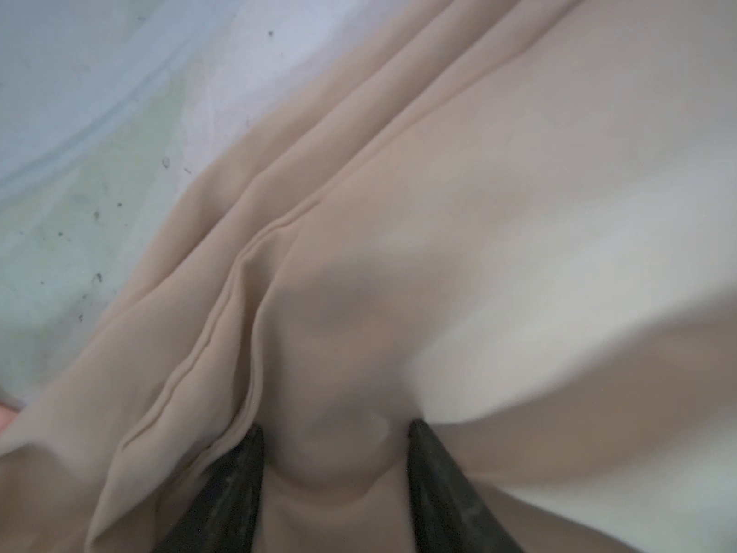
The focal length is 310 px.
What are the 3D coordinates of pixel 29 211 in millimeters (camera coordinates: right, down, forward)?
(-108, -19, 88)

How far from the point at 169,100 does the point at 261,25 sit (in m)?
0.034

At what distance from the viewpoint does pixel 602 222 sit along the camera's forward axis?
0.075 meters

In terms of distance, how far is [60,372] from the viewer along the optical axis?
0.095 meters

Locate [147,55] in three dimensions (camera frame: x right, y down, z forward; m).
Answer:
(-0.065, -0.060, 0.083)

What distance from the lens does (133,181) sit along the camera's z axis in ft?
0.287

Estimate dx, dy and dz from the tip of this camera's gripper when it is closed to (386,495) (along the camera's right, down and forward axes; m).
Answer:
(0.015, 0.008, -0.006)

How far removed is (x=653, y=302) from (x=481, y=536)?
63 millimetres

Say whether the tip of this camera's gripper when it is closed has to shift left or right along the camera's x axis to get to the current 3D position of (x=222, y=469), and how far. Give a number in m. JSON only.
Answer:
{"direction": "left", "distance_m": 0.025}

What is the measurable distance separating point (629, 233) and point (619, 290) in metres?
0.013

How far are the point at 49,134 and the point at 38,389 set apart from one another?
0.258 feet

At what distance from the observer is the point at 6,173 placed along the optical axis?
0.281 ft

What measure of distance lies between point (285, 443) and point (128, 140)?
96 millimetres

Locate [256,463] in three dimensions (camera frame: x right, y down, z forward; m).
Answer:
(-0.031, 0.047, 0.083)

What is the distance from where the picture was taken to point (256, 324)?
83 mm

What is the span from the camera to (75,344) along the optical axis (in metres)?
0.094

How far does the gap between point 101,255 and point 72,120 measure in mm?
39

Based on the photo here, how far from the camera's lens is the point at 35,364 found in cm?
9.4

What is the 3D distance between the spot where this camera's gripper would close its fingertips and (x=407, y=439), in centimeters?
2.2

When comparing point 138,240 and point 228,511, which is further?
point 138,240

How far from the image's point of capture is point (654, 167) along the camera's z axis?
7.2 cm

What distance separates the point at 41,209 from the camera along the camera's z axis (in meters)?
0.088

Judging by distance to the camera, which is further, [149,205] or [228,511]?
[149,205]
